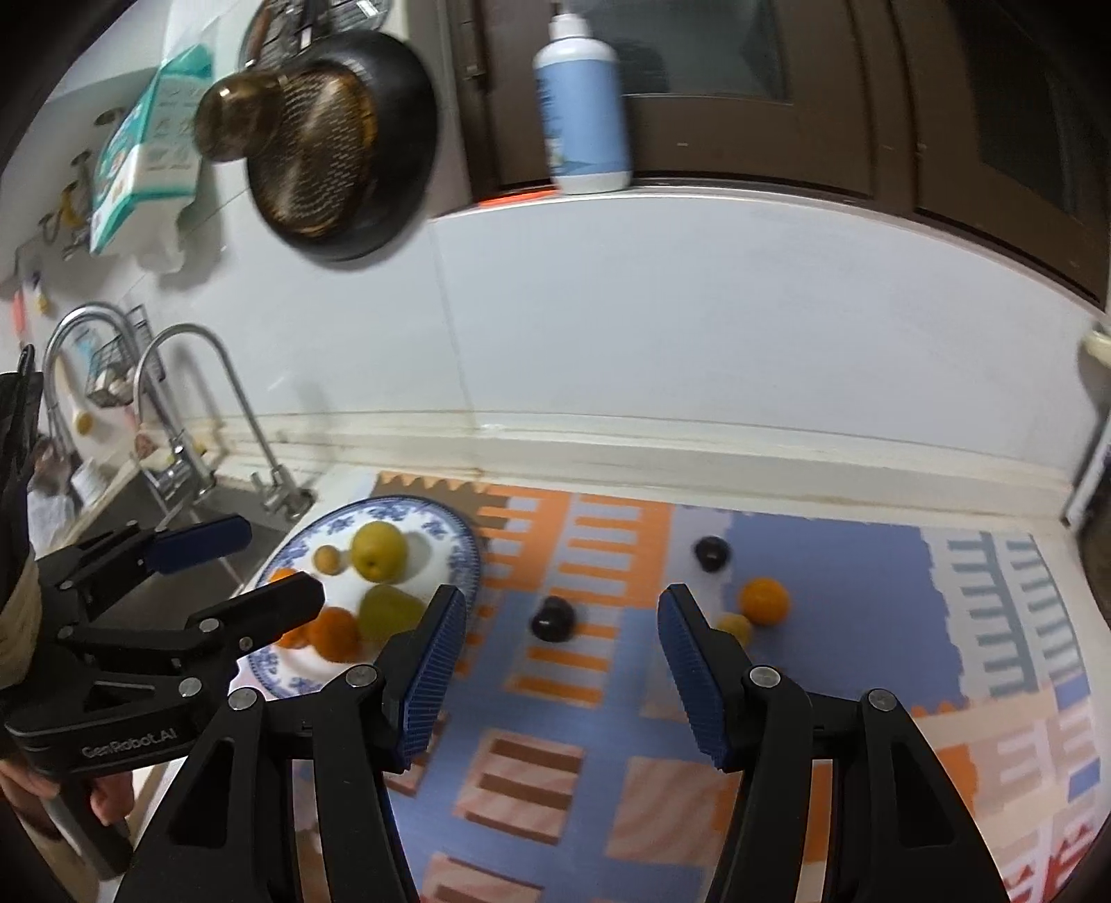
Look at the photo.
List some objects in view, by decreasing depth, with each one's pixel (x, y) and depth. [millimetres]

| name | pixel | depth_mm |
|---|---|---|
| silver faucet | [283, 492] | 409 |
| blue and white plate | [443, 549] | 333 |
| small yellow fruit | [378, 551] | 297 |
| small yellow fruit | [385, 611] | 244 |
| orange fruit | [764, 601] | 243 |
| small yellow fruit | [739, 626] | 232 |

